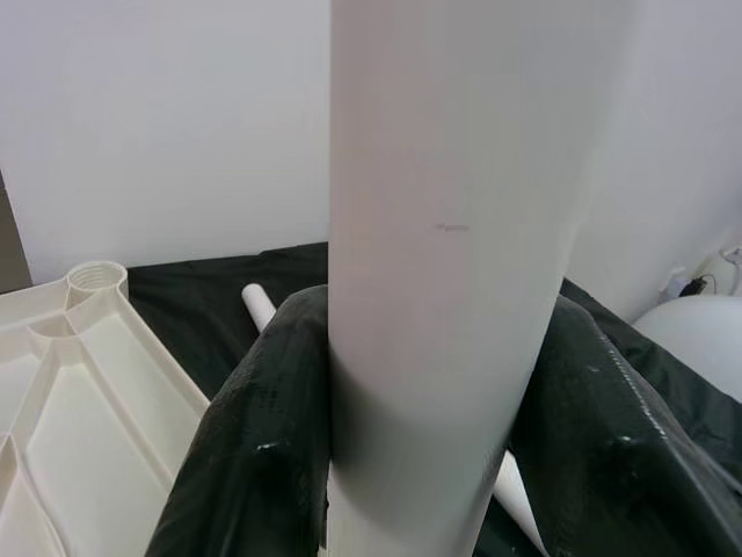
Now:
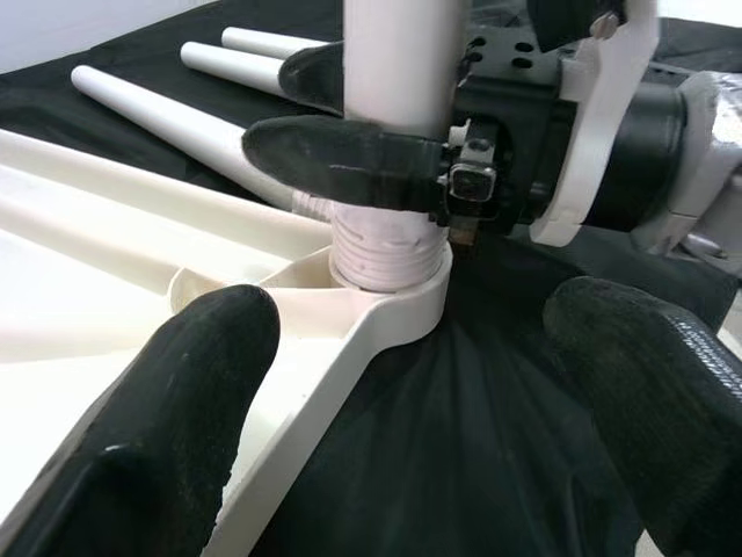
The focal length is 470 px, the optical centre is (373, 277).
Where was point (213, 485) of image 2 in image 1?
on the gripper
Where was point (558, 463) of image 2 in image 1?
out of view
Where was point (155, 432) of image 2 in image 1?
on the gripper
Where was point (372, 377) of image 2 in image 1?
out of view
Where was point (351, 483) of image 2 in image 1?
out of view
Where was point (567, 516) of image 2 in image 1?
out of view
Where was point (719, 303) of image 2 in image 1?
out of view
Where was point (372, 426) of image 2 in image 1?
out of view
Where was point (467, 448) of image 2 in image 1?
out of view
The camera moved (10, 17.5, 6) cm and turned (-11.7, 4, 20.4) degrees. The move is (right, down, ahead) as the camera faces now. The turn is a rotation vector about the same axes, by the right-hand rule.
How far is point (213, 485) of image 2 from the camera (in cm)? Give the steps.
Match in image 1: it moves with the camera, so can't triangulate
Estimated depth: about 7.0 cm
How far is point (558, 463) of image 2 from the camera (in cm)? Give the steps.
Match in image 1: out of view, so can't triangulate
Estimated depth: about 18.4 cm
